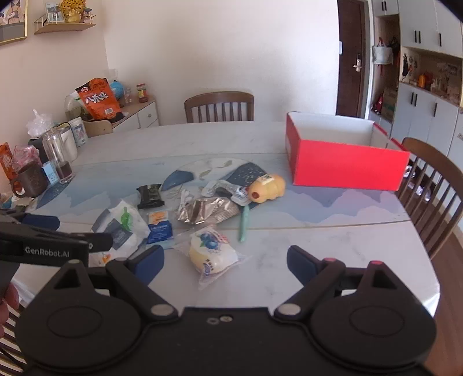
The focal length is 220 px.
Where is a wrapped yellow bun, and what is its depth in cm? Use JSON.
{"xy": [212, 254], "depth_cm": 26.7}
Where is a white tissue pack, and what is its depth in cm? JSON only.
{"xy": [120, 228], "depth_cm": 30.5}
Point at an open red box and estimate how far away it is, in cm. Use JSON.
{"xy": [344, 156], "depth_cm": 38.0}
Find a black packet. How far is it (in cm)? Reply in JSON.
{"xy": [149, 196], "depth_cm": 40.8}
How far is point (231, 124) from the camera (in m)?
0.795
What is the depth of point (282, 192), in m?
0.400
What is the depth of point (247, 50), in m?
1.126
